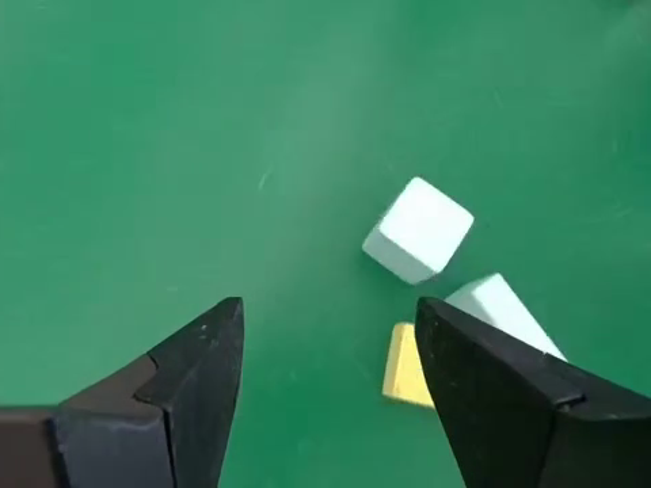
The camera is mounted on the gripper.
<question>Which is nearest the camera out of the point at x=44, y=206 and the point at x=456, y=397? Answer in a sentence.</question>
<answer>Of the point at x=44, y=206 and the point at x=456, y=397, nearest the camera position is the point at x=456, y=397.</answer>
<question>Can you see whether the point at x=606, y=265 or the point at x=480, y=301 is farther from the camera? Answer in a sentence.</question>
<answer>Depth comparison of the point at x=606, y=265 and the point at x=480, y=301: the farther is the point at x=606, y=265.</answer>
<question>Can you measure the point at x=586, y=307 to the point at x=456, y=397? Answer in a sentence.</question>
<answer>The distance from the point at x=586, y=307 to the point at x=456, y=397 is 156 millimeters.</answer>
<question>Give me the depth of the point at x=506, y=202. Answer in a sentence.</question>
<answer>The range from the camera to the point at x=506, y=202 is 220 millimeters.</answer>
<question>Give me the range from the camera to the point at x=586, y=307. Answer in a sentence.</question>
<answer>The image puts the point at x=586, y=307 at a depth of 212 millimeters.</answer>
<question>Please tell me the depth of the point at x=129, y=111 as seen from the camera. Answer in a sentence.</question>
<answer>The image puts the point at x=129, y=111 at a depth of 204 millimeters.</answer>
